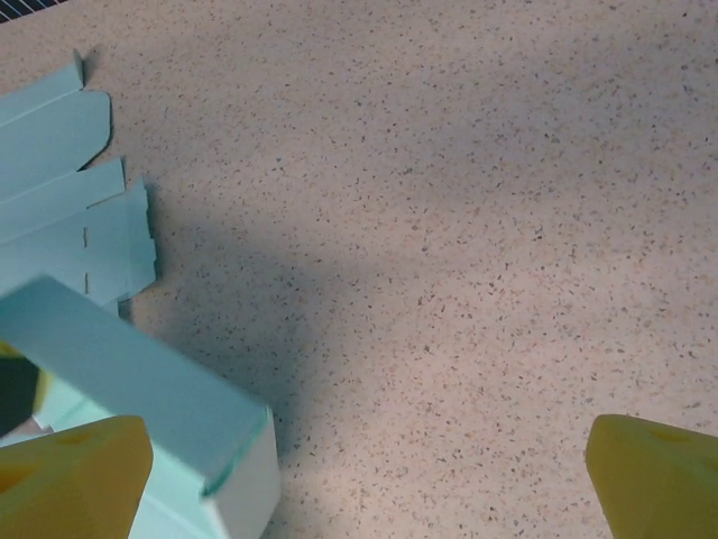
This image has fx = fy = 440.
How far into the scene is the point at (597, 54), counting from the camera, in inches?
about 11.8 inches
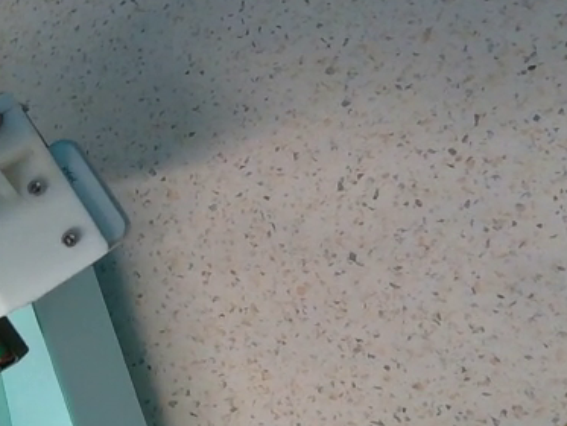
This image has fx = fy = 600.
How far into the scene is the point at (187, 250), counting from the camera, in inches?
about 11.2 inches
